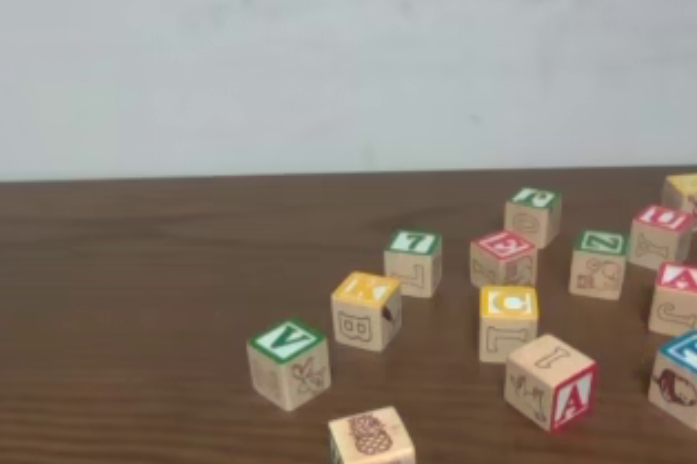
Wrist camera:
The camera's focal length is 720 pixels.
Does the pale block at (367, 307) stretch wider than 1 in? Yes.
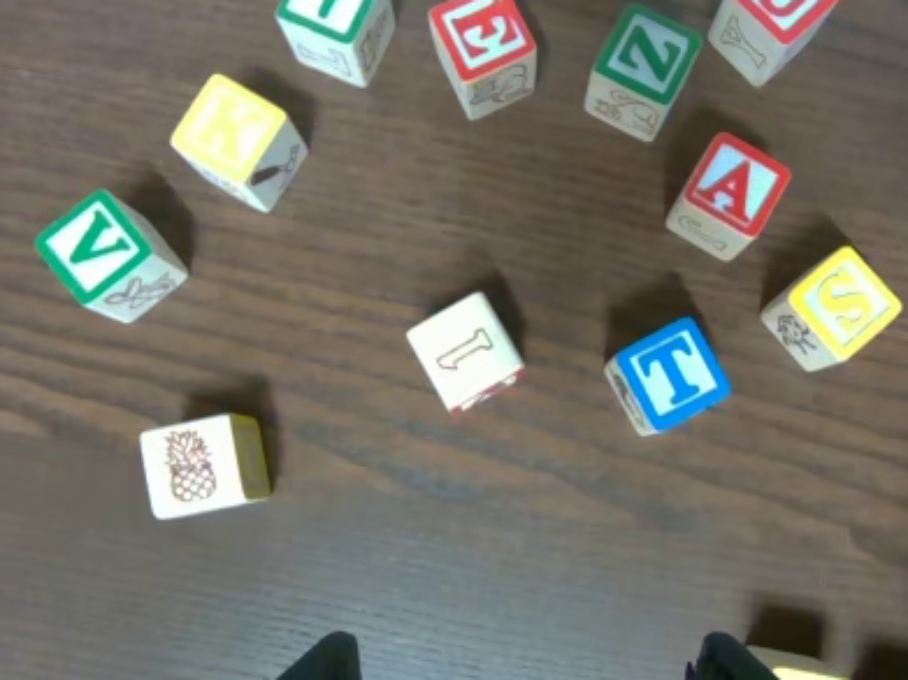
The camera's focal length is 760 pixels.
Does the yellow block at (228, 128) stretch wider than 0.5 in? Yes.
